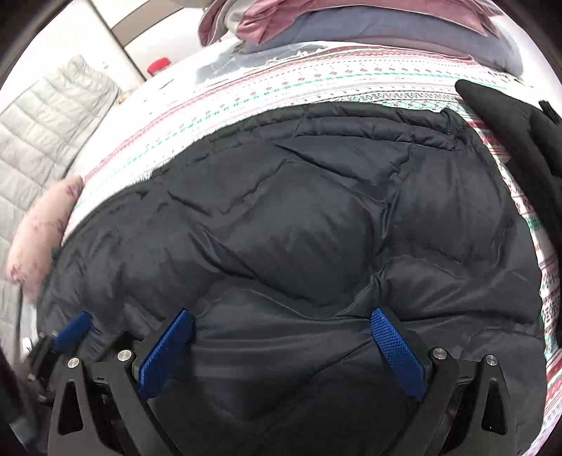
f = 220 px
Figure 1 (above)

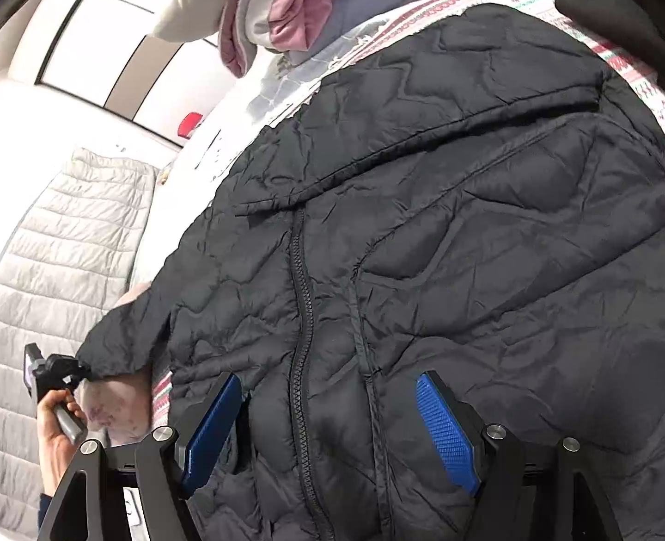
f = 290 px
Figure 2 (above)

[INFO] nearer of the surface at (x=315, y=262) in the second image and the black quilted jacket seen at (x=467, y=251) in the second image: the black quilted jacket seen at (x=467, y=251) in the second image
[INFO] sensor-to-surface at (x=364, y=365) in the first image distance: 0.097 m
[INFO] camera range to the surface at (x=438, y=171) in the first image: 0.114 m
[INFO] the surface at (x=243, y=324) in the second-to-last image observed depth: 0.111 m
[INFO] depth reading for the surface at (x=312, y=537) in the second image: 0.136 m
